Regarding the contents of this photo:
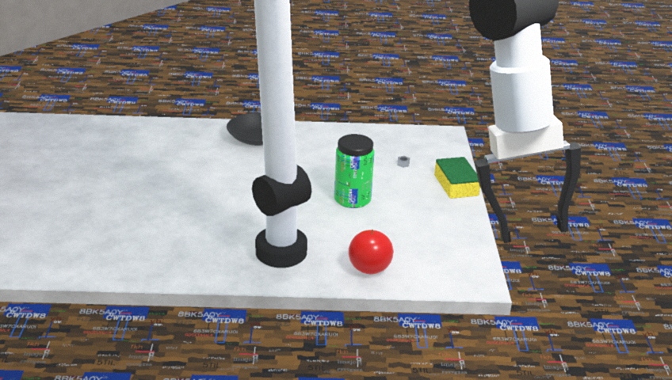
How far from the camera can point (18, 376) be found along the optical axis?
253.2 centimetres

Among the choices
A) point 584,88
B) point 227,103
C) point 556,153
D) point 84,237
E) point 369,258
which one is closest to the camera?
point 369,258

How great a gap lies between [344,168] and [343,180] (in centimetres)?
2.8

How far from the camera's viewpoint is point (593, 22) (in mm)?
5082

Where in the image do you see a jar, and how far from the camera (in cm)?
[353,171], 177.3 cm

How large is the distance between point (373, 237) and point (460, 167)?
1.224ft

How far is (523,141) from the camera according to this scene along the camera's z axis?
3.694 ft

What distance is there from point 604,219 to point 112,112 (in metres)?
2.044

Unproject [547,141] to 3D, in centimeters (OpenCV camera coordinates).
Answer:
(25.6, -5.9, 112.9)

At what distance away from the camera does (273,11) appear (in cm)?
143.9

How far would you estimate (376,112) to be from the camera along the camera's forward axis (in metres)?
4.018

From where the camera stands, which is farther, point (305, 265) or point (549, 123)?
point (305, 265)

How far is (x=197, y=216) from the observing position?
177.6 centimetres

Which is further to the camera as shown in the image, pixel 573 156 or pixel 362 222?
pixel 362 222

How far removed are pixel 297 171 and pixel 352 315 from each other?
50.57 inches

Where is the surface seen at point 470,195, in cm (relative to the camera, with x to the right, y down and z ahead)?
(27.0, 1.0, 187.1)

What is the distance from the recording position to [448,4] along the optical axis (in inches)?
206.75

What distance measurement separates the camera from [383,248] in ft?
5.240
